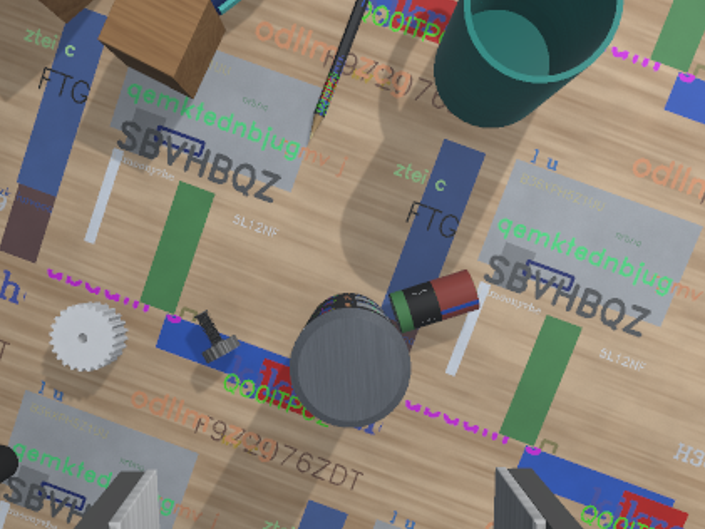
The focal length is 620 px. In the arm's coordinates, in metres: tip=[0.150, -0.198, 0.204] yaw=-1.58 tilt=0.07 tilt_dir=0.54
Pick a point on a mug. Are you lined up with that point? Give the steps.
Mug: at (523, 47)
Spot straight below the gripper: (336, 379)
Offset right in the image ≈ 0.113 m
Offset up in the image ≈ 0.179 m
Image right, in the arm's axes = (cos(yaw), sin(yaw)) = (cos(-1.58), sin(-1.58)) = (-0.009, -1.000)
Image up, in the arm's axes = (-sin(yaw), cos(yaw)) = (1.000, -0.009)
Move = offset right * image right + offset up * image up = 0.113 * (-0.009, -1.000) + 0.179 * (1.000, -0.009) = (0.178, -0.115) m
Target = tip + move = (0.150, -0.198) + (0.178, -0.115) = (0.328, -0.313) m
Distance to move = sqrt(0.178^2 + (-0.115)^2) = 0.212 m
Lined up (within 0.02 m)? 0.212 >= 0.02, so no
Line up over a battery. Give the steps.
Battery: at (434, 300)
Spot straight below the gripper: (336, 379)
Offset right in the image ≈ 0.058 m
Offset up in the image ≈ 0.027 m
Image right, in the arm's axes = (cos(yaw), sin(yaw)) = (cos(-1.58), sin(-1.58)) = (-0.009, -1.000)
Image up, in the arm's axes = (-sin(yaw), cos(yaw)) = (1.000, -0.009)
Move = offset right * image right + offset up * image up = 0.058 * (-0.009, -1.000) + 0.027 * (1.000, -0.009) = (0.026, -0.058) m
Target = tip + move = (0.150, -0.198) + (0.026, -0.058) = (0.176, -0.256) m
Distance to move = sqrt(0.026^2 + (-0.058)^2) = 0.064 m
Lined up to begin with (within 0.02 m)? 0.064 >= 0.02, so no
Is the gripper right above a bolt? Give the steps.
Bolt: at (215, 338)
Spot straight below the gripper: (336, 379)
Offset right in the image ≈ -0.077 m
Offset up in the image ≈ 0.003 m
Image right, in the arm's axes = (cos(yaw), sin(yaw)) = (cos(-1.58), sin(-1.58)) = (-0.009, -1.000)
Image up, in the arm's axes = (-sin(yaw), cos(yaw)) = (1.000, -0.009)
Move = offset right * image right + offset up * image up = -0.077 * (-0.009, -1.000) + 0.003 * (1.000, -0.009) = (0.004, 0.077) m
Target = tip + move = (0.150, -0.198) + (0.004, 0.077) = (0.154, -0.121) m
Distance to move = sqrt(0.004^2 + 0.077^2) = 0.077 m
Lined up (within 0.02 m)? 0.077 >= 0.02, so no
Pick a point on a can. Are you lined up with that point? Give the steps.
Can: at (350, 362)
Spot straight below the gripper: (336, 379)
Offset right in the image ≈ 0.007 m
Offset up in the image ≈ 0.008 m
Image right, in the arm's axes = (cos(yaw), sin(yaw)) = (cos(-1.58), sin(-1.58)) = (-0.009, -1.000)
Image up, in the arm's axes = (-sin(yaw), cos(yaw)) = (1.000, -0.009)
Move = offset right * image right + offset up * image up = 0.007 * (-0.009, -1.000) + 0.008 * (1.000, -0.009) = (0.008, -0.007) m
Target = tip + move = (0.150, -0.198) + (0.008, -0.007) = (0.158, -0.205) m
Distance to move = sqrt(0.008^2 + (-0.007)^2) = 0.011 m
Lined up (within 0.02 m)? 0.011 < 0.02, so yes
